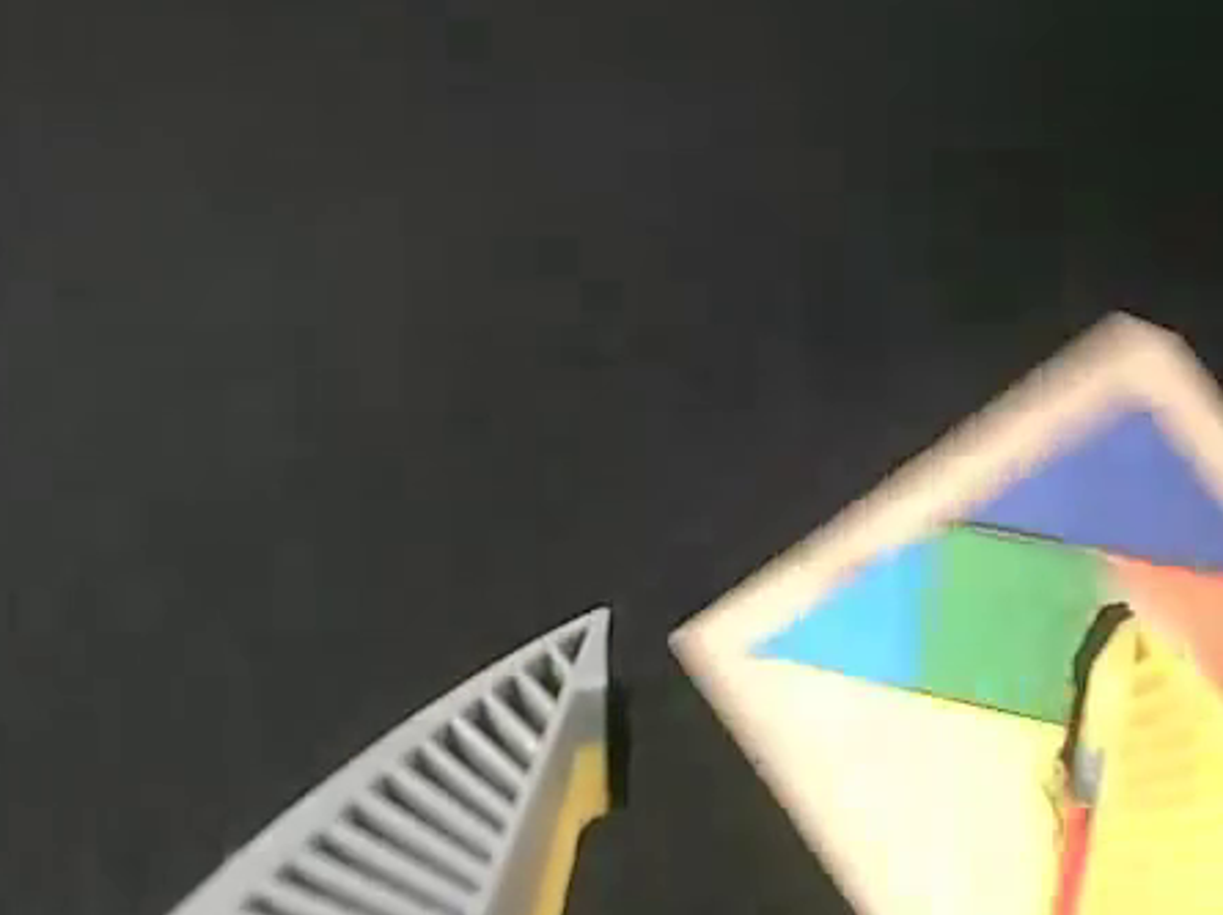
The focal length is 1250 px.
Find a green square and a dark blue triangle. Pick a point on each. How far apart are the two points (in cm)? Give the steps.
Green square: at (1015, 600), depth ≈ 26.4 cm
Dark blue triangle: at (1117, 490), depth ≈ 26.4 cm
Difference in the image plane ≈ 3.1 cm
Depth difference = 26.4 − 26.4 = 0.0 cm
Straight-line distance = √(difference in the image plane² + depth difference²) = √(3.1² + 0.0²) = 3.1 cm
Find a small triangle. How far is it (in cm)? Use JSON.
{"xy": [861, 627], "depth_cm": 26.7}
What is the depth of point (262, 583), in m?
0.282
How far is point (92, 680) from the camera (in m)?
0.286
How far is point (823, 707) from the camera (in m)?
0.268
